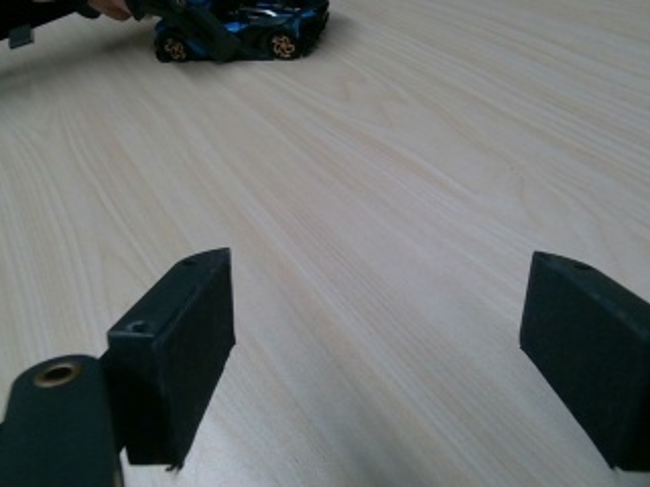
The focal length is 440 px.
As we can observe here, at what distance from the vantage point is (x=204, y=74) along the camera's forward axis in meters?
0.328

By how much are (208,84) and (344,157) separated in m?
0.139

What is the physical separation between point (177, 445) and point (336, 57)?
29.6cm

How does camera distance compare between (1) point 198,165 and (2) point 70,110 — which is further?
(2) point 70,110

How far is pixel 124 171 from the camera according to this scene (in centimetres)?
26.6

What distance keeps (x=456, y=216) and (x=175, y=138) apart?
181 millimetres

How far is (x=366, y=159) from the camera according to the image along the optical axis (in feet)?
0.784

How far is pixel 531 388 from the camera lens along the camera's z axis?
14.9cm

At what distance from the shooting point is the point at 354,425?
0.151 m

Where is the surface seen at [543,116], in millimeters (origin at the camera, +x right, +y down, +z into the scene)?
(120, -70, 238)

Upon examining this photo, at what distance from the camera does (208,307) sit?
3.36 inches

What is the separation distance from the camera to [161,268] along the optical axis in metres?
0.212

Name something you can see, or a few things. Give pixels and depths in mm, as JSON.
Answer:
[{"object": "car", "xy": [244, 31], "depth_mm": 316}]

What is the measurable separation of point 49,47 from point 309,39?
0.841 feet

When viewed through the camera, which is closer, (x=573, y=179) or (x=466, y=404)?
(x=466, y=404)

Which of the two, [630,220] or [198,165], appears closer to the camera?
[630,220]

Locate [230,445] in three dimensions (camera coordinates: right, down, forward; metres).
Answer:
(-0.033, 0.070, 0.154)

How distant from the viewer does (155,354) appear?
0.214ft
